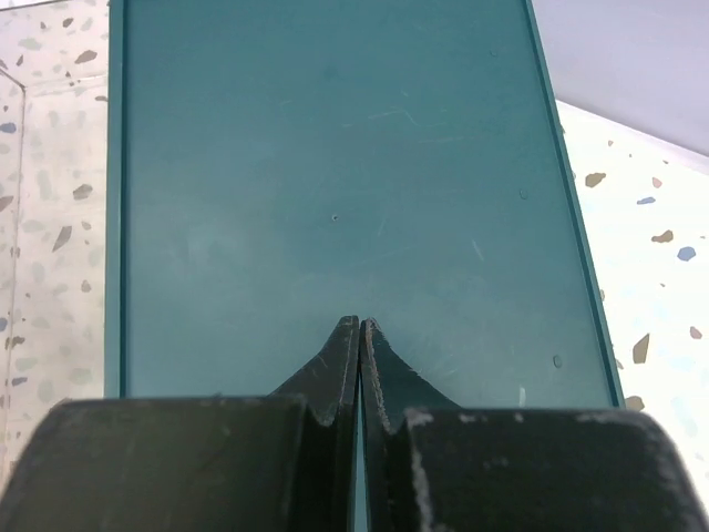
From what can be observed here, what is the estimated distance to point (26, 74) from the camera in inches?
16.75

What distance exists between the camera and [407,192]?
0.695 feet

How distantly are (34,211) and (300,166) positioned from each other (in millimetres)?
323

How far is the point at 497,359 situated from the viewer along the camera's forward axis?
0.194 metres

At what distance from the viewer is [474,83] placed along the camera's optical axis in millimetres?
221

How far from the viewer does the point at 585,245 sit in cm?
19.9

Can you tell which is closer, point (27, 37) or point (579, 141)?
point (579, 141)

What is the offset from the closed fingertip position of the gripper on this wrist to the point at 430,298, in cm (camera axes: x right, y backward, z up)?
(3.2, -5.2, 0.6)

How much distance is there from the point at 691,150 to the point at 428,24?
0.296 m

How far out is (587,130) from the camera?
1.264 ft

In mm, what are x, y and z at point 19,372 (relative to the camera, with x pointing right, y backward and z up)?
(-291, -364, -85)

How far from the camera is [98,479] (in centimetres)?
3.0

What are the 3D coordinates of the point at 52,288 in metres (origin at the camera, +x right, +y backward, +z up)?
(-0.273, -0.378, -0.014)

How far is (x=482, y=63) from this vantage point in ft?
0.731

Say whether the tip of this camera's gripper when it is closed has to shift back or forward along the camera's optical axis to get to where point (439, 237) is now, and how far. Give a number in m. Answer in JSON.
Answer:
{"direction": "forward", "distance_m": 0.057}

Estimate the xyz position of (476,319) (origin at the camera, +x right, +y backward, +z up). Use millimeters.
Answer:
(52, -198, -21)

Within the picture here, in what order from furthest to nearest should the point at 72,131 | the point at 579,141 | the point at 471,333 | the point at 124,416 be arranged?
the point at 72,131 > the point at 579,141 > the point at 471,333 > the point at 124,416

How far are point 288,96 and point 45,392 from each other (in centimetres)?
32.6

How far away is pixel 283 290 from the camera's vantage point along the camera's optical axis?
0.205m

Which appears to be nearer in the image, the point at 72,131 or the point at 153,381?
the point at 153,381

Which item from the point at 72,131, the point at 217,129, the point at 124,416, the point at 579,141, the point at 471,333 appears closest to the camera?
the point at 124,416

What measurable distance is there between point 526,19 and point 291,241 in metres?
0.168

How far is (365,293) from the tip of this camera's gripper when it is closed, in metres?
0.054

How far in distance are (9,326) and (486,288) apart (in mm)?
404

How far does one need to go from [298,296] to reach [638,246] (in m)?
0.307

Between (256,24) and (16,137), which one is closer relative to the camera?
(256,24)

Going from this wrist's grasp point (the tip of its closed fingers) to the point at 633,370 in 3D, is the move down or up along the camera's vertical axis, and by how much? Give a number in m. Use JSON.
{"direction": "down", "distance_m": 0.060}
